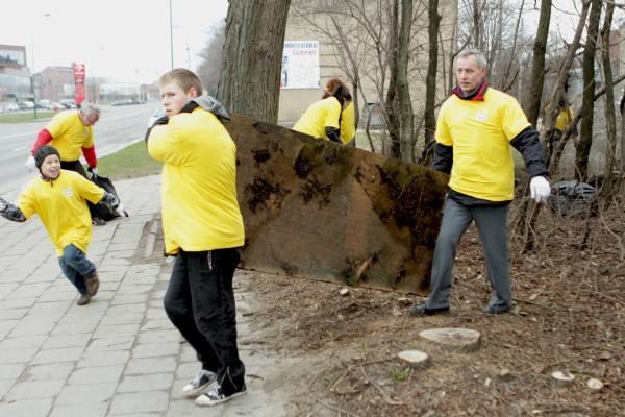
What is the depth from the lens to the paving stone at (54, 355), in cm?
495.3
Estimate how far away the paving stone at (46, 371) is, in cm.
465.2
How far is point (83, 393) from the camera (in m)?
4.258
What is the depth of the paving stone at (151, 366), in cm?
467.6
